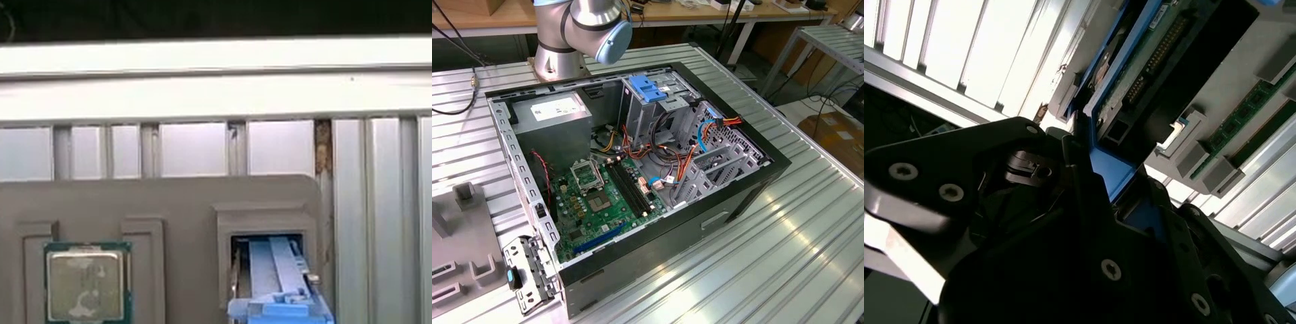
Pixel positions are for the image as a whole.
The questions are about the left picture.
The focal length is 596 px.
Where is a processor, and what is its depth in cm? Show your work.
Location: (86, 286)
Endpoints: (43, 287), (130, 285)
Size in pixels = √((130 − 43)² + (287 − 285)²) = 87 px
Physical size ≈ 3.7 cm
Depth = focal length × physical size ÷ size in pixels = 596 × 3.7 ÷ 87 = 25.3 cm
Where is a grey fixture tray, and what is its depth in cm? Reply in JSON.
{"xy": [184, 210], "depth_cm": 26.6}
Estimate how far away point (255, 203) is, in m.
0.264
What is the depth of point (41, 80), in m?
0.271
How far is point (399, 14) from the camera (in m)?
1.112
